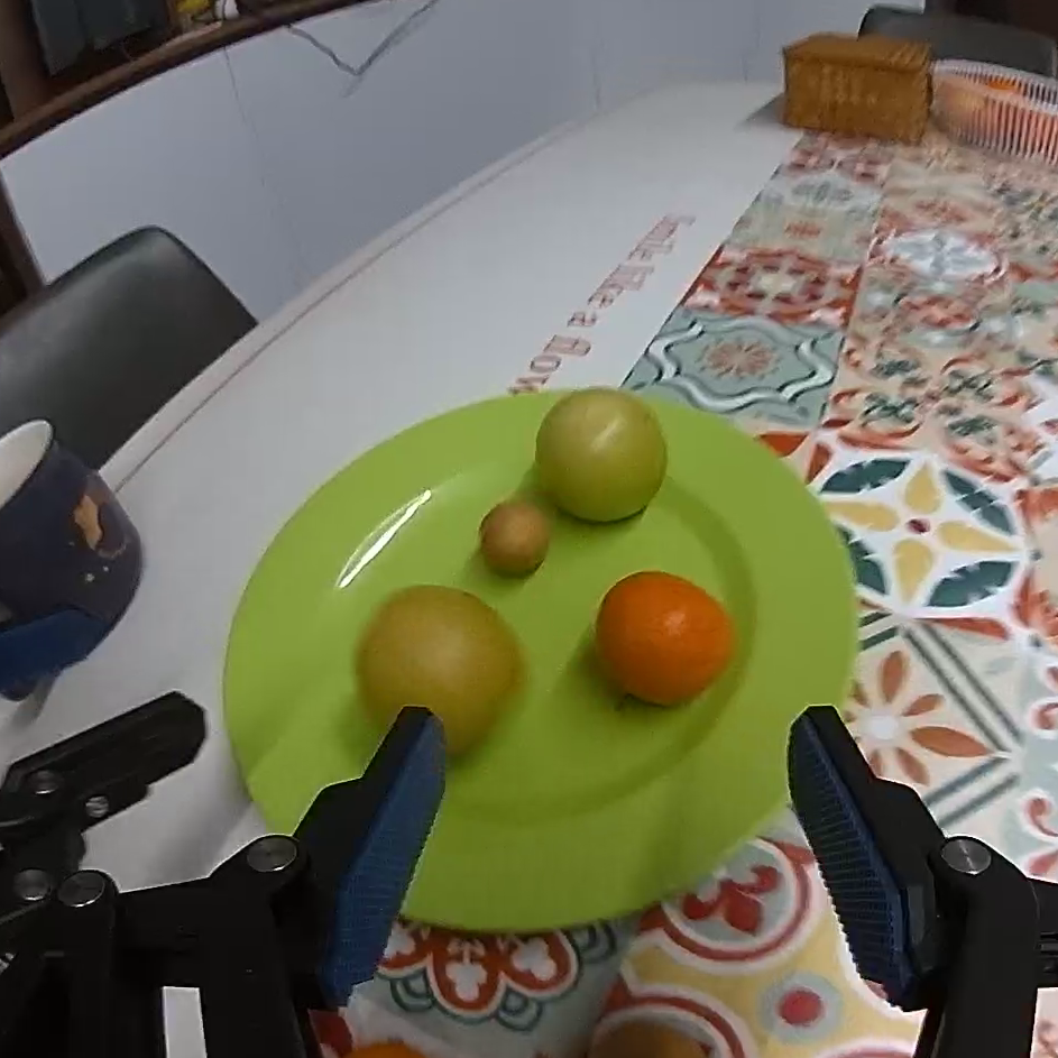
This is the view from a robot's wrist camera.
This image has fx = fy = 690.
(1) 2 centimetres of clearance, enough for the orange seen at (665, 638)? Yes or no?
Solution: no
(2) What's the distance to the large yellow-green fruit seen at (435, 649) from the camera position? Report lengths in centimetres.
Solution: 18.5 centimetres
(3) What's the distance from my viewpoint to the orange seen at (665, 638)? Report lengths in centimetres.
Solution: 19.1 centimetres
